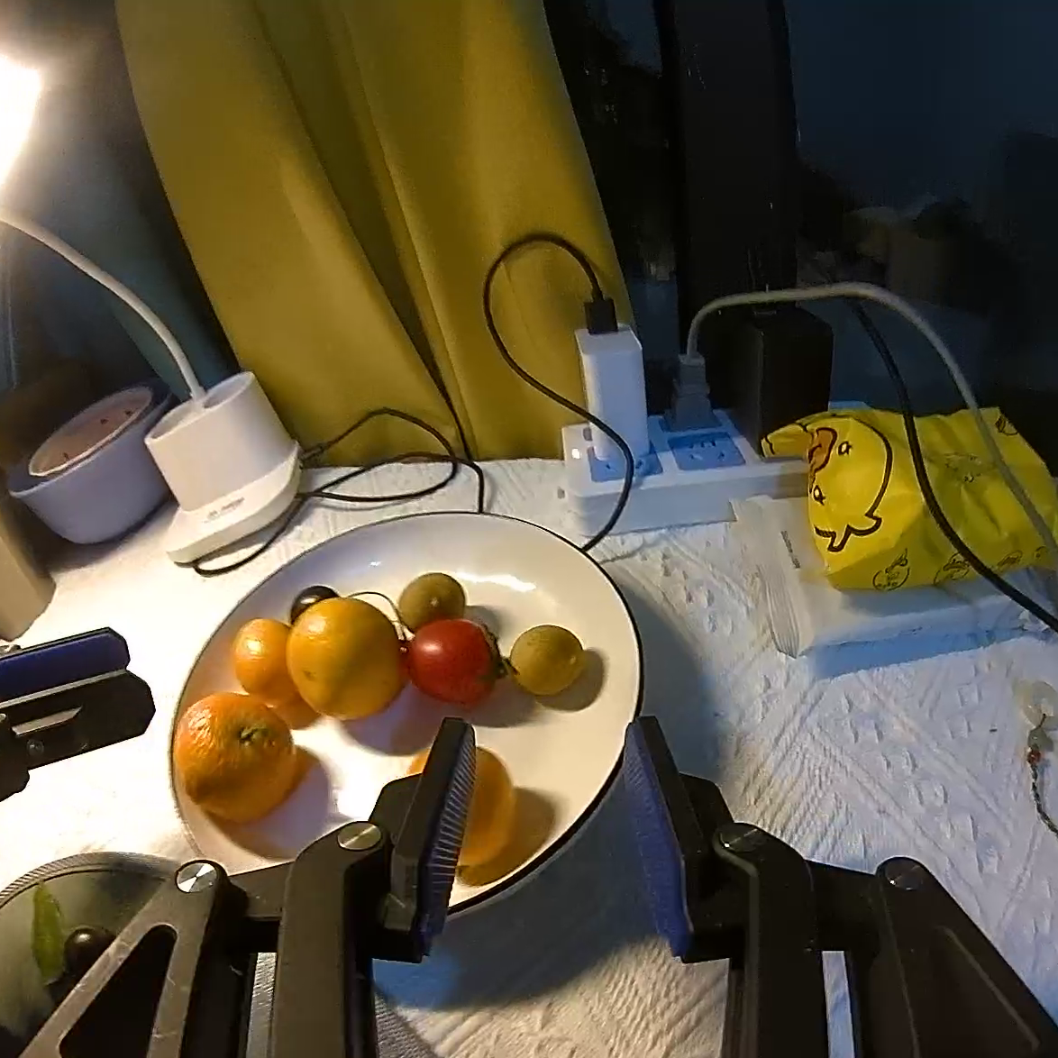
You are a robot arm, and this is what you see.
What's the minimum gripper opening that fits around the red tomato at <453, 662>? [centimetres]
3.2 cm
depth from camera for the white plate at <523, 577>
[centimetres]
22.6 cm
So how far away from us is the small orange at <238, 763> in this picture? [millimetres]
157 mm
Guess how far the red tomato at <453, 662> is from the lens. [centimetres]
18.2 cm
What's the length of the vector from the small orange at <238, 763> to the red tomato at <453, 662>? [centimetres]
8.3 cm
